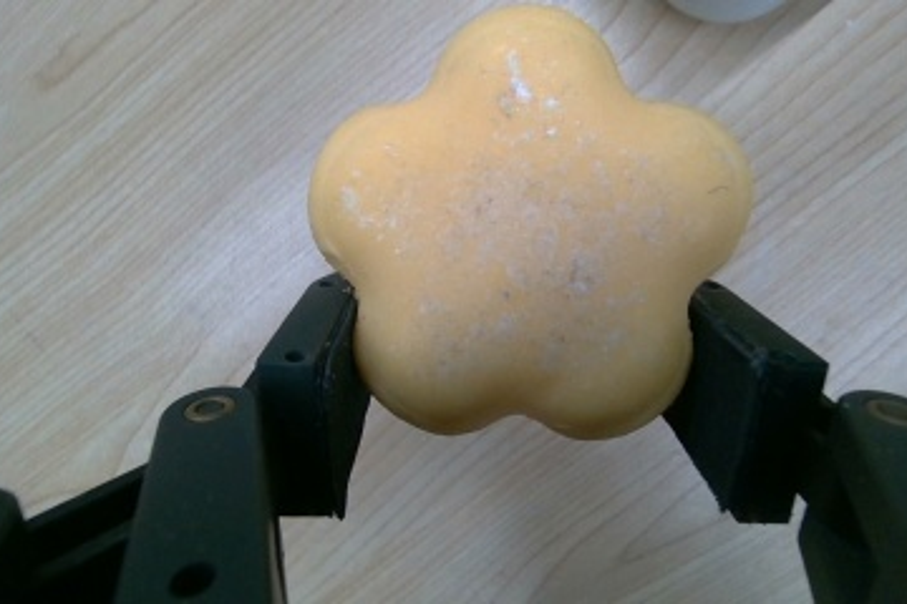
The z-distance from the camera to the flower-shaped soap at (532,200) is 8 centimeters.
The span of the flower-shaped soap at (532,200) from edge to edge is 6 centimeters.
